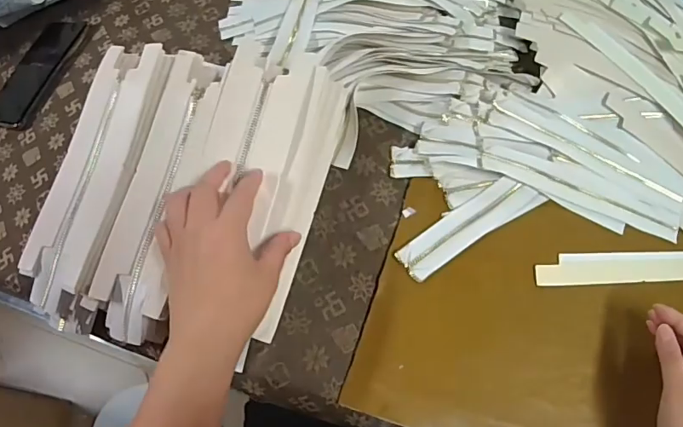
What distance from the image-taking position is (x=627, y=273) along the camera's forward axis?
43.1 cm

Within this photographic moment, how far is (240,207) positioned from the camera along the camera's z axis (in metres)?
0.365

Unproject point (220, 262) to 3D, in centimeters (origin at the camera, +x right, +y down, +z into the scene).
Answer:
(-7.7, 3.1, 32.8)

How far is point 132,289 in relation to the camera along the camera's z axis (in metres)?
0.397

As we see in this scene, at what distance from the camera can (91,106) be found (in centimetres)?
44.5

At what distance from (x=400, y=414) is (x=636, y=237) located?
0.288 metres

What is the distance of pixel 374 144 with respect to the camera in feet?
1.636

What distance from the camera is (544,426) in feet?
1.252

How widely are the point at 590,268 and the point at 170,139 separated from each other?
0.386 metres

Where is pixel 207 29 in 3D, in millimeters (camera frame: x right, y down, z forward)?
(-147, -219, 571)

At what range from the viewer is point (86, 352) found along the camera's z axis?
1.191 metres

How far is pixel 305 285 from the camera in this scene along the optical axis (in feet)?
1.447

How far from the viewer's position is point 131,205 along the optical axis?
0.417m

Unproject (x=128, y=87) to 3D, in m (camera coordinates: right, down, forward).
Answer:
(-0.186, -0.120, 0.437)

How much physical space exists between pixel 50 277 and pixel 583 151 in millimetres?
508
